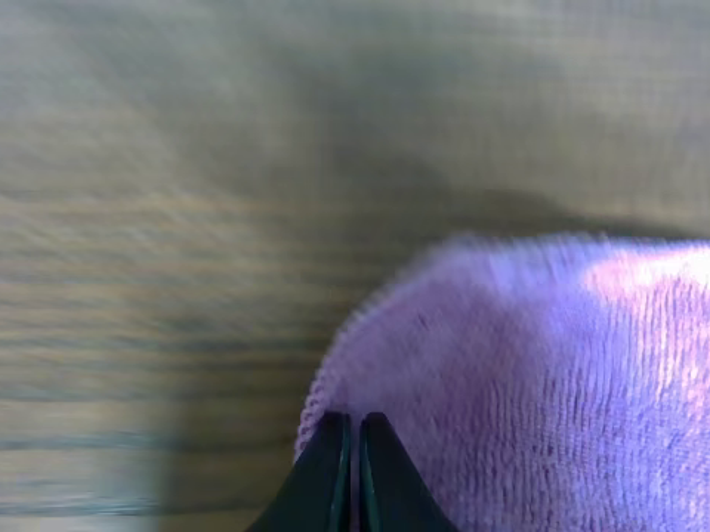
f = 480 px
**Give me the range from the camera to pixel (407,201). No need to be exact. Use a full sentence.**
From the viewpoint of this photo, pixel (407,201) is 5 inches away.

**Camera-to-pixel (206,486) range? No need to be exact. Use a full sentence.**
The distance between the lens and pixel (206,486) is 4 inches.

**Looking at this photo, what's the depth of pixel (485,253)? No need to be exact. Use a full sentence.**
Along the camera's viewing axis, pixel (485,253) is 5 inches out.

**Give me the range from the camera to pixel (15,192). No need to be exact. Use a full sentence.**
The photo places pixel (15,192) at a depth of 4 inches.

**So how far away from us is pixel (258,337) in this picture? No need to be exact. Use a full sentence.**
The distance between the camera and pixel (258,337) comes out to 4 inches.

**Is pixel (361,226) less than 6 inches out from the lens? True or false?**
True.

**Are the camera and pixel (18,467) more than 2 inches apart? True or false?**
True.

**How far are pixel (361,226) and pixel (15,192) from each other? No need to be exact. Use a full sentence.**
Taking depth into account, pixel (361,226) and pixel (15,192) are 3 inches apart.

